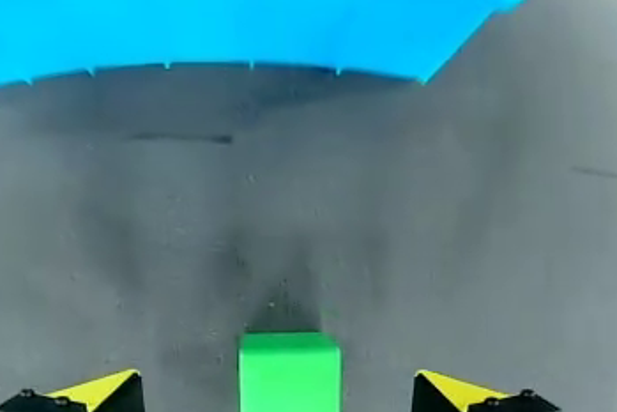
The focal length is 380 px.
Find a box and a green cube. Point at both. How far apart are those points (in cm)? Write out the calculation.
Box: pixel (207, 13), depth ≈ 9.8 cm
Green cube: pixel (289, 386), depth ≈ 10.0 cm
Gap in the image plane ≈ 11.4 cm
Depth gap = 10.0 - 9.8 = 0.2 cm
Total distance = √(gap in the image plane² + depth gap²) = √(11.4² + 0.2²) = 11.4 cm
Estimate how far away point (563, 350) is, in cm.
14.0
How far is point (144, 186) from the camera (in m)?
0.127
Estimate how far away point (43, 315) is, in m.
0.121
